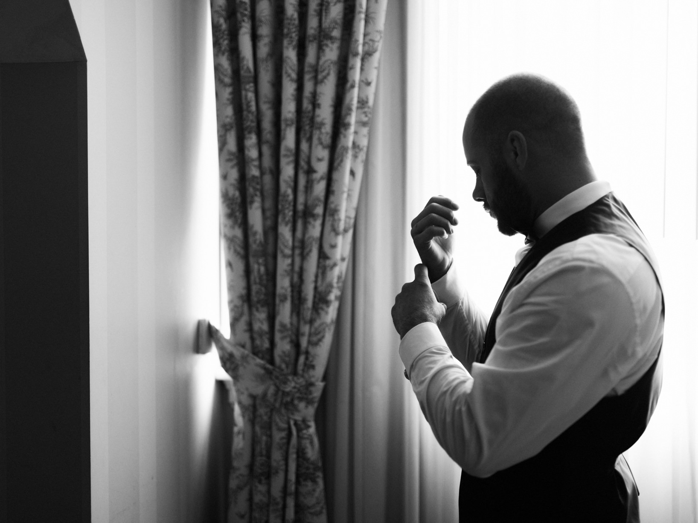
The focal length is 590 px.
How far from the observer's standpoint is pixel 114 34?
1547 millimetres

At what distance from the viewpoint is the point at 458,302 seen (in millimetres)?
1491

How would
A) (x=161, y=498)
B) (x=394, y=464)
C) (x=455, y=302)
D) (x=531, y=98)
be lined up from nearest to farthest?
(x=531, y=98)
(x=455, y=302)
(x=161, y=498)
(x=394, y=464)

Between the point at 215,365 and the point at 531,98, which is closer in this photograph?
the point at 531,98

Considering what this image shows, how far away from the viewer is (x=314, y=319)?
2098 millimetres

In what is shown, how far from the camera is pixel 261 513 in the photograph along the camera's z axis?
6.93 ft

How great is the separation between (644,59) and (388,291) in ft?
3.92

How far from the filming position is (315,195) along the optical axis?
6.73 feet

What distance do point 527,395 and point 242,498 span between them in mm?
1536

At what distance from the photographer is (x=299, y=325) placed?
2.11 metres

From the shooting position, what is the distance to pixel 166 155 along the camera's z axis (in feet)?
6.21

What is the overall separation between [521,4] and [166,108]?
1.27 metres

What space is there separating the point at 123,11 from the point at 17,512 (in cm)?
132

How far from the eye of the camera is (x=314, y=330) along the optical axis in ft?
6.85

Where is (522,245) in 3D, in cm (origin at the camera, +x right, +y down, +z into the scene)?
(61, -6, 206)

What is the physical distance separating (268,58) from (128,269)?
931mm

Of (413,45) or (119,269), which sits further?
(413,45)

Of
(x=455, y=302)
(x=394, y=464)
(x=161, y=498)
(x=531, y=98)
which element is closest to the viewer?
(x=531, y=98)

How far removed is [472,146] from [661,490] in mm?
1599

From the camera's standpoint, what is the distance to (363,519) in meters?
2.17

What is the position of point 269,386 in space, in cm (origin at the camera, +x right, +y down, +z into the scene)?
(-28, 45, 212)

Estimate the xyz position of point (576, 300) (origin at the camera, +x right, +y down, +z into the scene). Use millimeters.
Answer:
(357, 61, 921)

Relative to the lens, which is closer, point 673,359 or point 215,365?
point 673,359
